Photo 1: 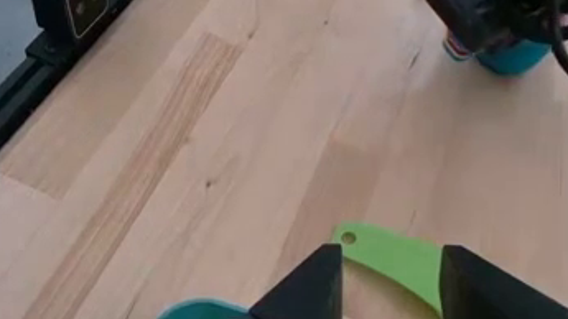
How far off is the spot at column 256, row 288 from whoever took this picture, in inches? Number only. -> 14.1
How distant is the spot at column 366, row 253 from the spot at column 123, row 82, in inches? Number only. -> 8.7
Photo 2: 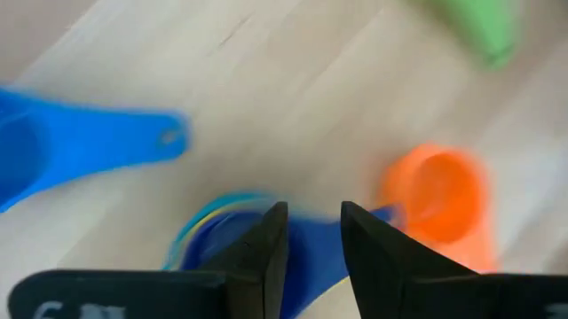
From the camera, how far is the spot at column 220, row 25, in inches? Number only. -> 7.9
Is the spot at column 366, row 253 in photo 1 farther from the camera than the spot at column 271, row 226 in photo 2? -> Yes.
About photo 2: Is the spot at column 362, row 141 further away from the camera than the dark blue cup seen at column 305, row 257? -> Yes.
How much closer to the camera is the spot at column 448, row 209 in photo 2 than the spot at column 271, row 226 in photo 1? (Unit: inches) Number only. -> 6.1
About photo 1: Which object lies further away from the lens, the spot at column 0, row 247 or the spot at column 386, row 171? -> spot at column 386, row 171
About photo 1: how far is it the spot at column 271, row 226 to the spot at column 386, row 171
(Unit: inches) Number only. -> 4.3
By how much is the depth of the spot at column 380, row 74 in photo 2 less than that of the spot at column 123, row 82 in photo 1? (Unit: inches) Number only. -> 7.3
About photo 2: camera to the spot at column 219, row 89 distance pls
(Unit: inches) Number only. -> 8.0
